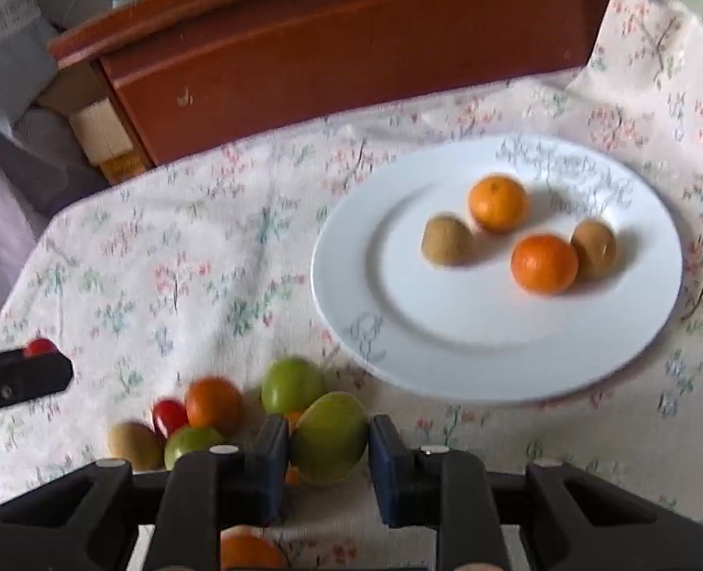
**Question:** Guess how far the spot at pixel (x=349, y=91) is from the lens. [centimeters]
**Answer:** 40.6 centimeters

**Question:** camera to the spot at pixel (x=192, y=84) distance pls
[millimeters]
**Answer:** 397 millimeters

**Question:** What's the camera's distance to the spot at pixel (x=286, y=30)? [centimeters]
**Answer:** 36.4 centimeters

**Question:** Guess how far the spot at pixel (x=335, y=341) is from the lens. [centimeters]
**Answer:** 27.3 centimeters

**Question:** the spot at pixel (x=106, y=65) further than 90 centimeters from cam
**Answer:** no

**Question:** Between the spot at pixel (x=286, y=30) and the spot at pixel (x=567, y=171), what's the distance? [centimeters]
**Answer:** 23.1 centimeters

